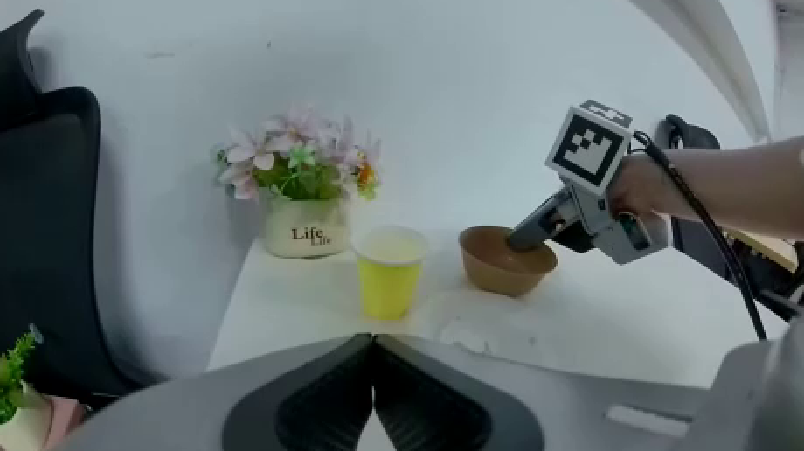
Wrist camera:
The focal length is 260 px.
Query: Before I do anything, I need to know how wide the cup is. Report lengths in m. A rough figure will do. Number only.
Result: 0.06
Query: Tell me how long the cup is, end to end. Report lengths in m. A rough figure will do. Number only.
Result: 0.09
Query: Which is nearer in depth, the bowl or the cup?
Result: cup
